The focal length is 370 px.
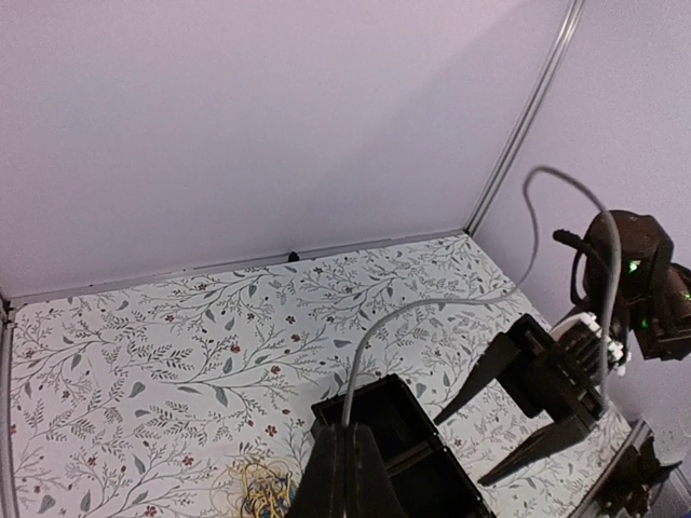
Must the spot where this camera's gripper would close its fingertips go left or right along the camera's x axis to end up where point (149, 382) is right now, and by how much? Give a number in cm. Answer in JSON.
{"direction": "left", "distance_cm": 29.0}

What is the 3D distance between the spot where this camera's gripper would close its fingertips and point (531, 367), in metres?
0.20

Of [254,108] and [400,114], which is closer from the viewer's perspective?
[254,108]

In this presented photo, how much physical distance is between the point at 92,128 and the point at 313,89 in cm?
34.6

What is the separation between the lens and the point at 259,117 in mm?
542

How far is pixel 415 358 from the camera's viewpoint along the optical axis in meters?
0.65

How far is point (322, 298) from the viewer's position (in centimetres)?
70.2

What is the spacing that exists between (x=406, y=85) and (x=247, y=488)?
70.1 cm

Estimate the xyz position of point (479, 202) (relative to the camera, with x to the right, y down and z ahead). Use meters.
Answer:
(0.401, -0.151, 1.014)

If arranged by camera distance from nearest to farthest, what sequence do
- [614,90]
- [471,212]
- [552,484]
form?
[552,484], [614,90], [471,212]

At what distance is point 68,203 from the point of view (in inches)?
18.31

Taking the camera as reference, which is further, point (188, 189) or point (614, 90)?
point (614, 90)

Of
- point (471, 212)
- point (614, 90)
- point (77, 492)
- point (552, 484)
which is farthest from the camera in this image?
point (471, 212)

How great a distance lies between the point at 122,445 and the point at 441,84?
2.681 ft

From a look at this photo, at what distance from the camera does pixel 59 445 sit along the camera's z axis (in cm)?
35.7

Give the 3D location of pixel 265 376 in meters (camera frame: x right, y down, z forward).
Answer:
(-0.120, 0.191, 0.546)

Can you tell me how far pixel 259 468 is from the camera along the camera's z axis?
1.422 feet

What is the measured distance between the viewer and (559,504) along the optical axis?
460 mm

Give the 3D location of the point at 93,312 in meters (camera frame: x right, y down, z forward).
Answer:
(-0.429, 0.101, 0.530)

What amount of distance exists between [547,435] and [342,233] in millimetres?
661

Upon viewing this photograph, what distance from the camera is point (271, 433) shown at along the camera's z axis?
48.0 cm

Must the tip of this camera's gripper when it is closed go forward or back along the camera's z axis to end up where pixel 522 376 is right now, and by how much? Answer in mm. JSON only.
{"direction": "forward", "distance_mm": 161}

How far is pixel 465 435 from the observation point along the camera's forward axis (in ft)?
1.78

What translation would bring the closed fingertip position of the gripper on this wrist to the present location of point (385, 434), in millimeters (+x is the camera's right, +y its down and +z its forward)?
(67, 225, 423)

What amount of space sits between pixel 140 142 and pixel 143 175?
5.6 cm

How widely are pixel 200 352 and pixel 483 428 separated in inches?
19.47

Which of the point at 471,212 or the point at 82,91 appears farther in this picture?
the point at 471,212
